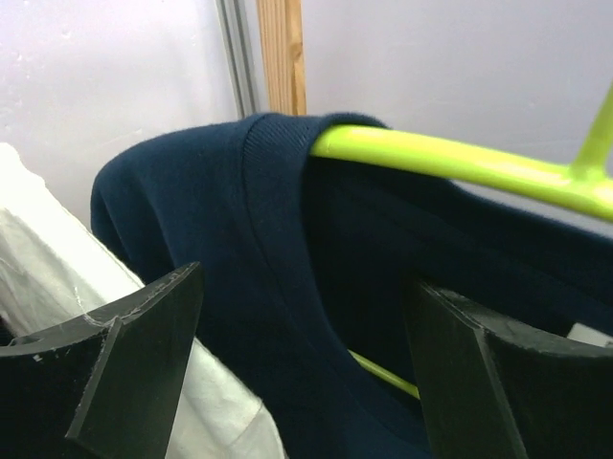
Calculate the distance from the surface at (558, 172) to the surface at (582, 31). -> It's about 37.6 cm.
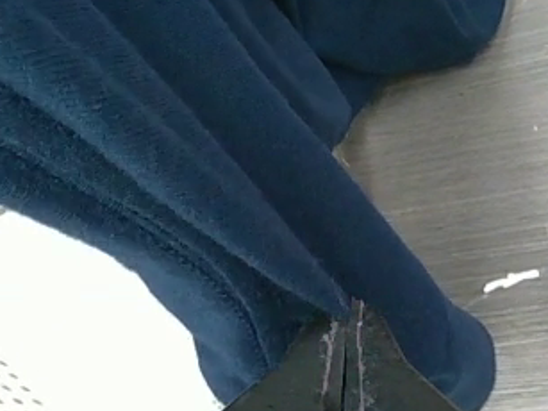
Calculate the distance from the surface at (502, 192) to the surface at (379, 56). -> It's about 10.8 cm.
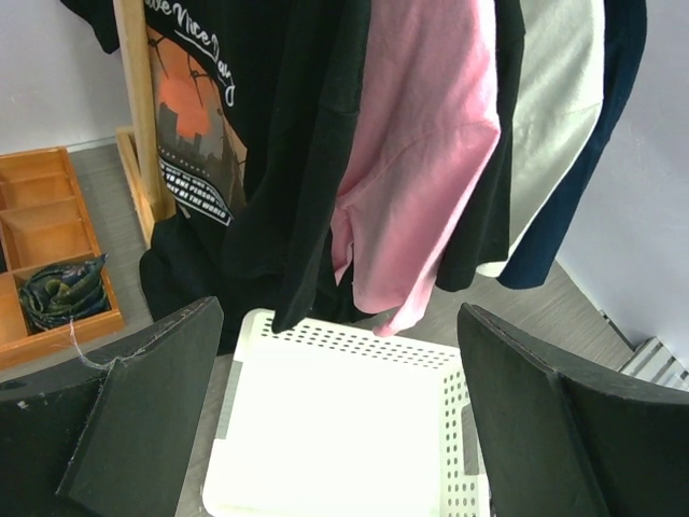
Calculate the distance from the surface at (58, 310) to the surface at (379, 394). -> It's about 38.7 cm.
